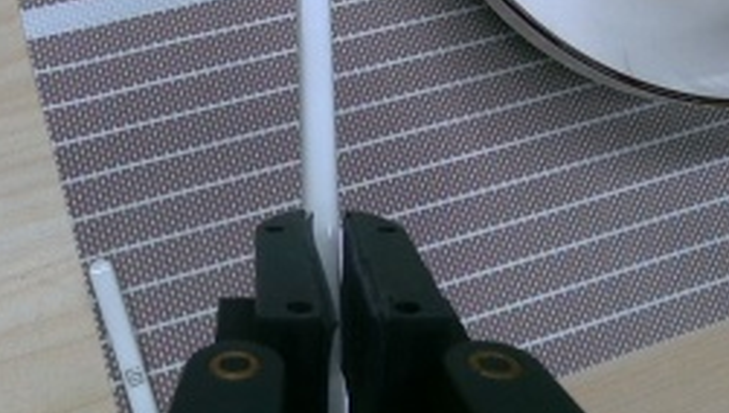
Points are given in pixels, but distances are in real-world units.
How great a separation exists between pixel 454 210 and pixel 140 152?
10.4 cm

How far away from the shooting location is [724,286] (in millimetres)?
229

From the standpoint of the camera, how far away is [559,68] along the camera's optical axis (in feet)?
0.774

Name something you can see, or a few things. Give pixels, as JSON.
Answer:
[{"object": "thin white chopstick", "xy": [315, 62]}, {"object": "white saucer", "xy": [588, 36]}]

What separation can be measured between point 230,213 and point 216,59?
2.10 inches

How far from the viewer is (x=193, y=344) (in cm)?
18.4

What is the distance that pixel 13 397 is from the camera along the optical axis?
0.555ft

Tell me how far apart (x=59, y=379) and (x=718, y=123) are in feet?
0.787

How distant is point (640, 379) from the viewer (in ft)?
0.702

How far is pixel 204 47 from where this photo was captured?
0.684 ft

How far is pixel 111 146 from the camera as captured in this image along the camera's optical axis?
19.3 centimetres

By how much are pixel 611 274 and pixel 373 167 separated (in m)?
0.086

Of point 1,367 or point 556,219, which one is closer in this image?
point 1,367

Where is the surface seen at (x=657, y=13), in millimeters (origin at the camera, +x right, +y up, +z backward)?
(102, 68, -239)

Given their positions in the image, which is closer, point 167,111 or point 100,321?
point 100,321

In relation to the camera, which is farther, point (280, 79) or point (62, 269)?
point (280, 79)

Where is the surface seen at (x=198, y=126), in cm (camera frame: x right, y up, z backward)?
(-5.4, 2.6, -20.1)

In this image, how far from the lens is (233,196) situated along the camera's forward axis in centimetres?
19.8
